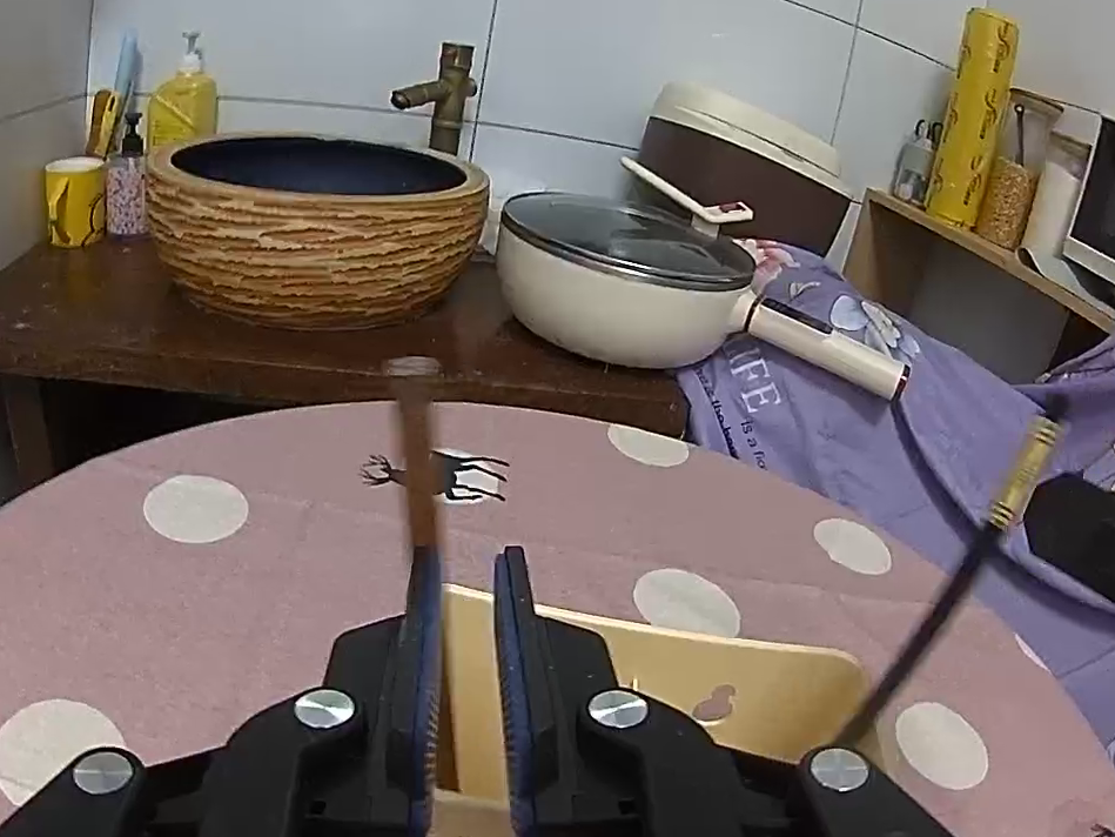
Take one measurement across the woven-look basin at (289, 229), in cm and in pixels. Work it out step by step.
Actual size: about 33.4 cm
Edge pixels: (149, 215), (473, 250)
Size in the image = sqrt((473 - 149)^2 + (250 - 215)^2) = 326 px
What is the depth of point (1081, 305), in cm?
65.7
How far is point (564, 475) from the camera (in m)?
0.552
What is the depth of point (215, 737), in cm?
30.1
